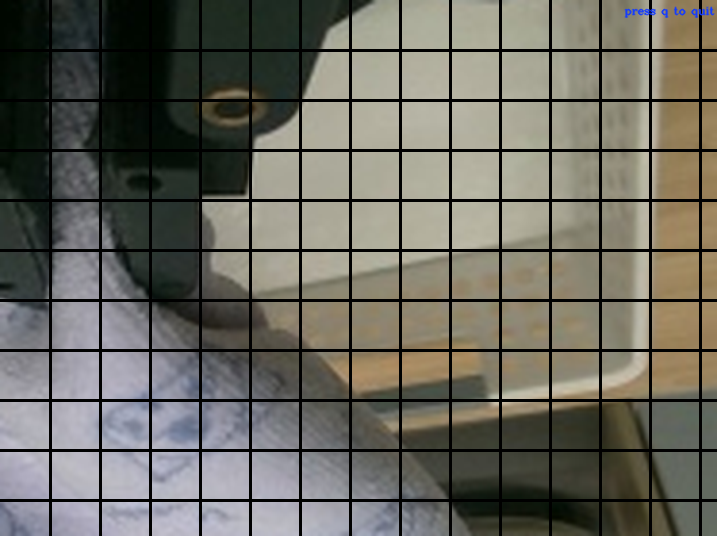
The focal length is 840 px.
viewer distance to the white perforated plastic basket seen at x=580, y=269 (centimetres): 42
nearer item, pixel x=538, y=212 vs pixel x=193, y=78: pixel x=193, y=78
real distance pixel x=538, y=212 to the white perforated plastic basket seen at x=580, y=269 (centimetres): 3
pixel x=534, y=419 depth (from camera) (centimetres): 171
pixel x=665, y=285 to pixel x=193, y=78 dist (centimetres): 45
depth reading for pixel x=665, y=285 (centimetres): 48
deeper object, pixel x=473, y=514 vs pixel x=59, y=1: pixel x=473, y=514
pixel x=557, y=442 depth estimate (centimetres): 178
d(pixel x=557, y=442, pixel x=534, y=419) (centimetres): 11
